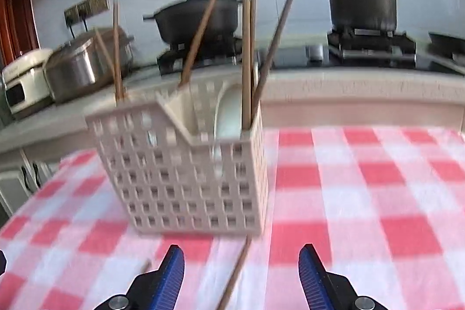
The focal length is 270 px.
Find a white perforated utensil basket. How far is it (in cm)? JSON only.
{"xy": [177, 180], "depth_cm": 22.8}
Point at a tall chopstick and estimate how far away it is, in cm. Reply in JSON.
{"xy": [266, 65], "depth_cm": 21.7}
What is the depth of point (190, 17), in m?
0.558
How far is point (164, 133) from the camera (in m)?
0.203
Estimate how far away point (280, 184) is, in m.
0.331
